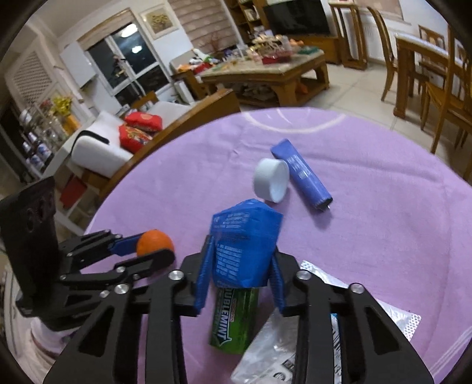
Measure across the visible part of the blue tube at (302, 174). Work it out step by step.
True size ~ 2.2 cm
Edge pixels: (292, 182), (311, 168)
Size in the image = sqrt((311 - 292)**2 + (182 - 168)**2) = 24 px
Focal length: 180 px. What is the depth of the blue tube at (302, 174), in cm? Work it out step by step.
Depth = focal length * true size / size in the image = 180 * 2.2 / 24 = 16.5 cm
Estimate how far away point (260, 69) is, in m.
1.280
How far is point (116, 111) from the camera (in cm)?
244.1
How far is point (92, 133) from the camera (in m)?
0.644
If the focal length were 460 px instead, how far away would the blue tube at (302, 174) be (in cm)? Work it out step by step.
Depth = focal length * true size / size in the image = 460 * 2.2 / 24 = 42.2 cm
